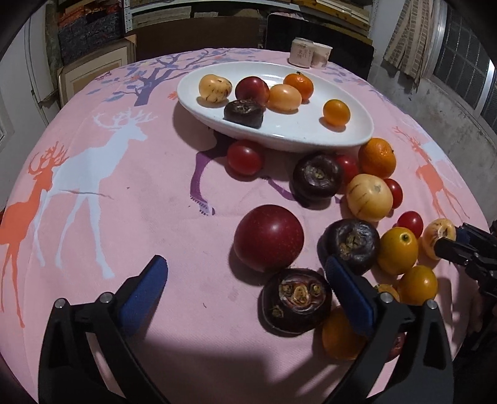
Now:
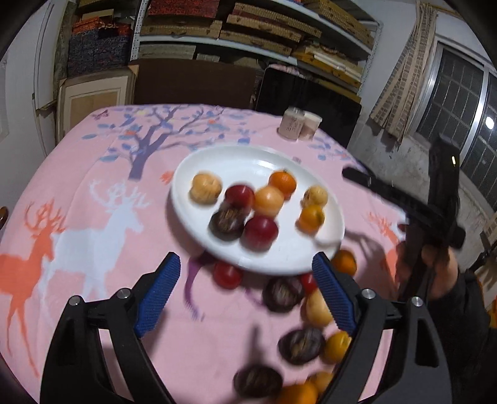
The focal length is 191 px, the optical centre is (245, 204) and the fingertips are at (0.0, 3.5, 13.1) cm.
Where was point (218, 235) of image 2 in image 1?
[234, 120]
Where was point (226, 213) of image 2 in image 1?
[240, 101]
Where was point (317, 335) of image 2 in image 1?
[369, 229]
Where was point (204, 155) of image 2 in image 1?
[210, 69]
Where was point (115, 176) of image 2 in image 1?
[120, 107]
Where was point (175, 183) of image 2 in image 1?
[182, 89]
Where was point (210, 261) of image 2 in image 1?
[222, 153]
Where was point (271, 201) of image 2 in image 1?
[288, 94]
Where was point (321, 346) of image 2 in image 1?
[375, 244]
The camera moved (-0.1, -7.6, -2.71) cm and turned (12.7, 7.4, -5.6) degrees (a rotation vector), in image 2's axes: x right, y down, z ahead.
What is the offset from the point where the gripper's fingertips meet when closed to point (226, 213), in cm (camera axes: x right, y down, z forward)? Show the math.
In image 1: (240, 101)
Lens distortion: too large to triangulate
Depth by eye ≈ 22.0 cm
Right of the camera = (x - centre x) * depth / focal length = (226 - 245) * 22.0 / 191 = -2.2 cm
Down from the camera = (y - centre y) * depth / focal length = (213 - 204) * 22.0 / 191 = 1.0 cm
From the fingertips = (right, down, depth) - fingertips = (-2.2, 1.0, 22.0) - (0.0, 3.5, 13.1) = (-2.2, -2.5, 8.9) cm
Would closing now pinch that exact spot? no
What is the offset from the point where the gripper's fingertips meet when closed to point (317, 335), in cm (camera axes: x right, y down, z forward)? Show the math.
In image 1: (369, 229)
Lens distortion: too large to triangulate
Depth by eye ≈ 14.4 cm
Right of the camera ≈ 7.1 cm
Down from the camera ≈ 12.7 cm
From the fingertips = (right, down, depth) - fingertips = (7.1, 12.7, 14.4) - (0.0, 3.5, 13.1) = (7.1, 9.2, 1.3) cm
Would closing now pinch that exact spot? no
